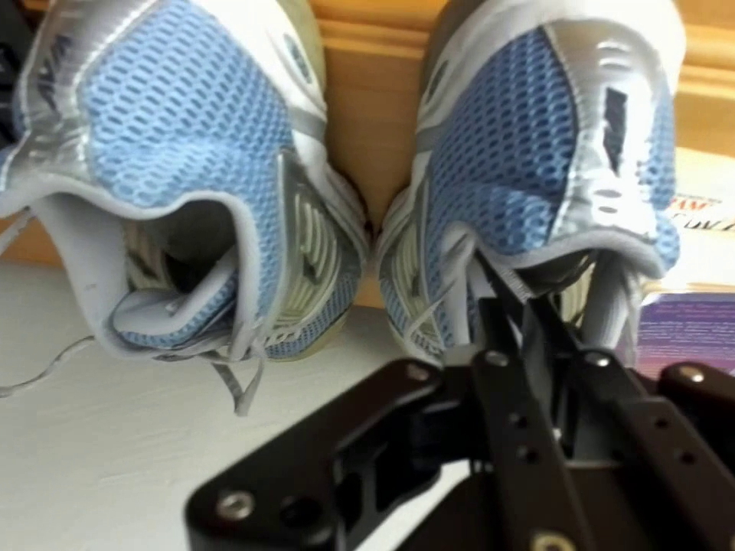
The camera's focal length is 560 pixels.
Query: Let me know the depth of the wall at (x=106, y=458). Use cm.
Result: That's 38.3 cm.
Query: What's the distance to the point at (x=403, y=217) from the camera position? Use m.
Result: Looks like 0.259 m.
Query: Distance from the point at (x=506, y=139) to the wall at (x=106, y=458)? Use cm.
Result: Close to 35.1 cm.
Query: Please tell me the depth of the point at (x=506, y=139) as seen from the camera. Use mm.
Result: 147 mm from the camera.
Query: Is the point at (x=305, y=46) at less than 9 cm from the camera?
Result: Nope.
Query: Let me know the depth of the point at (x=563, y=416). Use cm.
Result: Maybe 13.0 cm.
